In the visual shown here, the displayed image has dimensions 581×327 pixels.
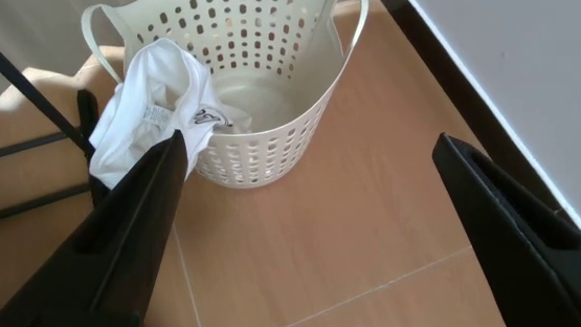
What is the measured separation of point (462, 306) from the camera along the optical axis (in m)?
0.716

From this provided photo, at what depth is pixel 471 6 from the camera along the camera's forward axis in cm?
83.2

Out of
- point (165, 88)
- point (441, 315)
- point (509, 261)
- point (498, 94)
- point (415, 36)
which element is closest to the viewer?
point (509, 261)

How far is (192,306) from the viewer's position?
69.3 centimetres

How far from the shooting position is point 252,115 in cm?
88.1

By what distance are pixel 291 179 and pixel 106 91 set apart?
570 mm

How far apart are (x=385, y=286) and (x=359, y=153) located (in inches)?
12.71

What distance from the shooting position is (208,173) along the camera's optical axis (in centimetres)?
71.1

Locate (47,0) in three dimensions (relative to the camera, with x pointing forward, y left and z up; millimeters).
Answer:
(745, 546, 366)

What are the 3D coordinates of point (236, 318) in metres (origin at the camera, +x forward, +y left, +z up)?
(0.687, 0.110, -0.314)

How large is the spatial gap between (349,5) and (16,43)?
93.4 cm

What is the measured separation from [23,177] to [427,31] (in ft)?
3.747

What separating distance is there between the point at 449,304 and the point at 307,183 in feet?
1.313

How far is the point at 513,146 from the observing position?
0.835 m

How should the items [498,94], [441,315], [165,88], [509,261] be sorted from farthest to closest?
[498,94], [441,315], [165,88], [509,261]

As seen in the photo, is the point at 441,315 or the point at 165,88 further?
the point at 441,315

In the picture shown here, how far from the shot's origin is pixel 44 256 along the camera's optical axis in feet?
2.368

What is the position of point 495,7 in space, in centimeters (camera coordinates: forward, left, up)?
(77.2, -46.9, 35.5)

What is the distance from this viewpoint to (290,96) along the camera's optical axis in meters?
0.882

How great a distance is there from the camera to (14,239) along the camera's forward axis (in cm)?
73.5

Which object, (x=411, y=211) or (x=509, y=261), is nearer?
(x=509, y=261)

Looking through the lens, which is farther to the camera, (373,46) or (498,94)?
(373,46)

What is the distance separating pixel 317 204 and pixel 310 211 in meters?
0.024
